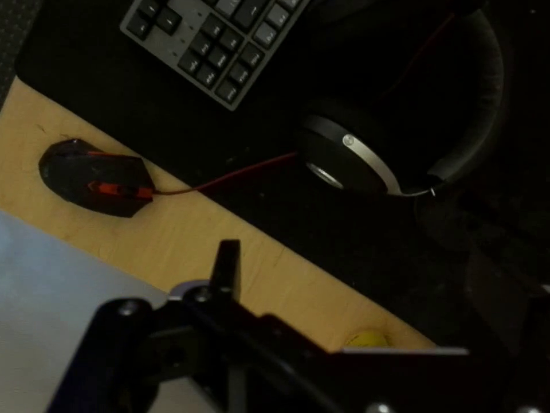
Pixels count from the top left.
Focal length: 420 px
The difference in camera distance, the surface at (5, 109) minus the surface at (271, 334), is 33.8 centimeters.
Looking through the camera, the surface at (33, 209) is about 46.4 centimeters away.
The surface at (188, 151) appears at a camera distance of 44.9 centimeters.
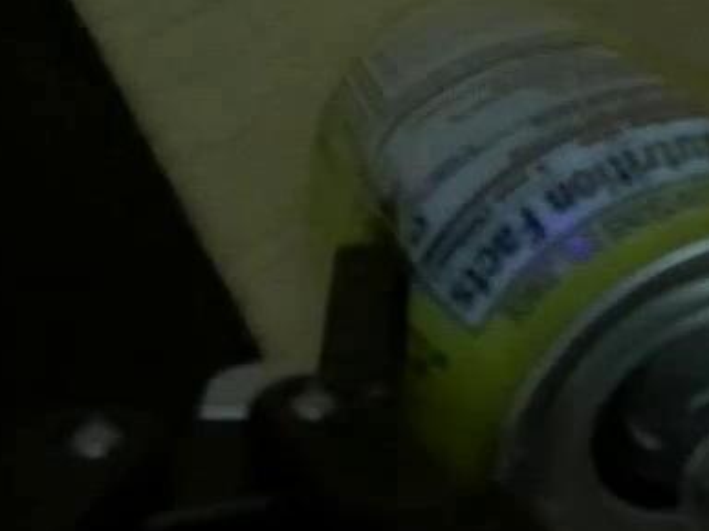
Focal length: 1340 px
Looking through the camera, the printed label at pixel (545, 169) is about 14.4 centimeters away.
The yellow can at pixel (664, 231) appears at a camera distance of 13.2 centimeters.
